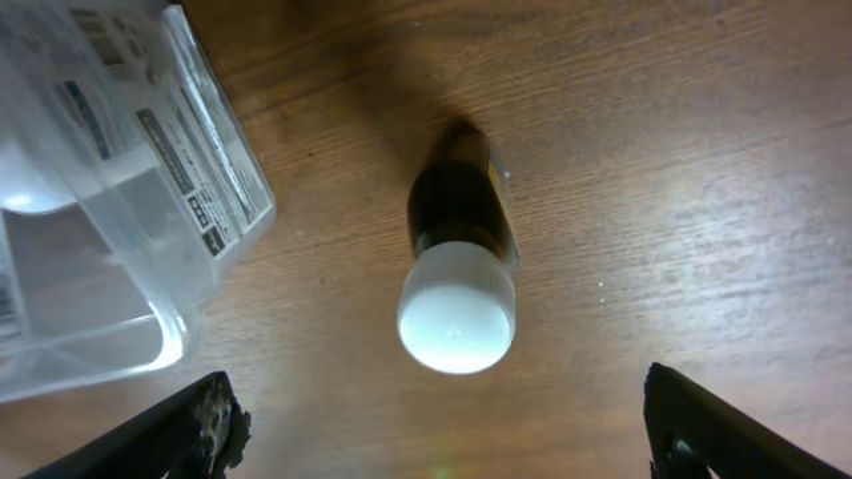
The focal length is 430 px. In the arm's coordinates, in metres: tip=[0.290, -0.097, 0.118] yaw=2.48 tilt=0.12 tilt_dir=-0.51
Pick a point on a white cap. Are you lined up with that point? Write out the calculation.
White cap: pixel (457, 301)
Where the gripper would land: (429, 348)
Gap right in the image ≈ 0.006 m
Gap up in the image ≈ 0.015 m
Image right, in the arm's axes = (cos(yaw), sin(yaw)) = (cos(2.48), sin(2.48)) = (-0.789, 0.614)
Image up, in the arm's axes = (-sin(yaw), cos(yaw)) = (-0.614, -0.789)
Move = gap right × image right + gap up × image up = 0.006 × (-0.789, 0.614) + 0.015 × (-0.614, -0.789) = (-0.014, -0.008) m
Target = tip + move = (0.290, -0.097) + (-0.014, -0.008) = (0.276, -0.105) m
Length of the move = √((-0.014)² + (-0.008)²) = 0.016 m
Lined up (within 0.02 m)? 0.016 < 0.02, so yes
